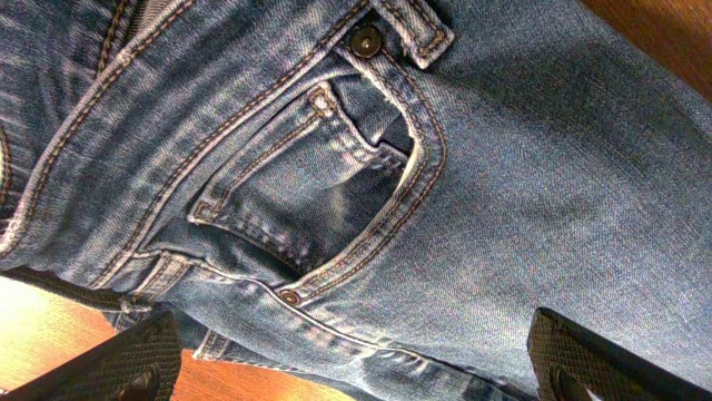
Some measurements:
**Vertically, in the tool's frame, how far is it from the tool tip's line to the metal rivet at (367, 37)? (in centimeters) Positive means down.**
-6.8

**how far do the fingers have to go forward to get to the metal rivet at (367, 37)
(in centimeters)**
9.2

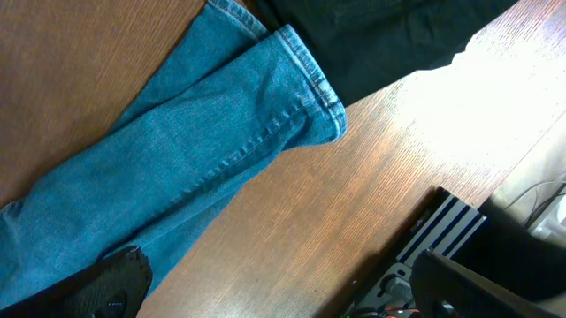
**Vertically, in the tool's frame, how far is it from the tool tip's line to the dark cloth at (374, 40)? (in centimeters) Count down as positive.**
-6.1

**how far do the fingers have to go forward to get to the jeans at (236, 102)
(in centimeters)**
21.7

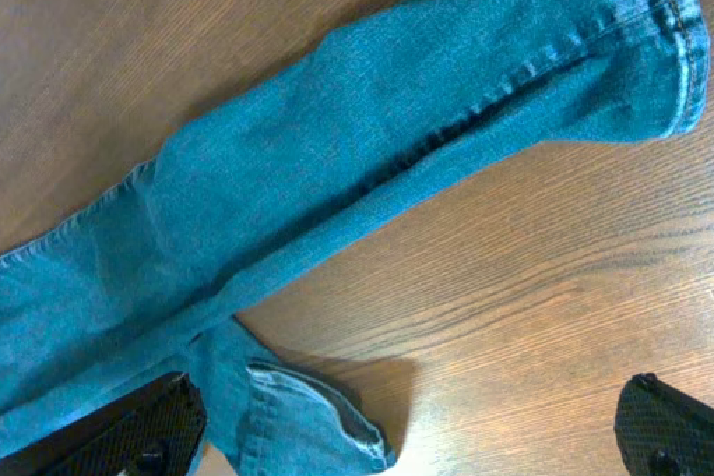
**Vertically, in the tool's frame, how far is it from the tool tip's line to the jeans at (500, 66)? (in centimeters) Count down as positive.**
-5.0

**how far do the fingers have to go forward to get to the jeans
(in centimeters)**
19.9

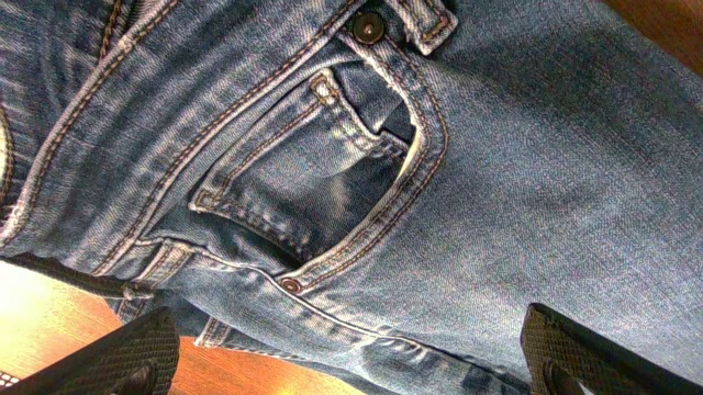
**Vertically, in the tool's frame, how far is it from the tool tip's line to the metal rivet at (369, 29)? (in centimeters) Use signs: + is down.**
-7.1

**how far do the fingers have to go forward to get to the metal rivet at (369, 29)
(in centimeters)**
9.1

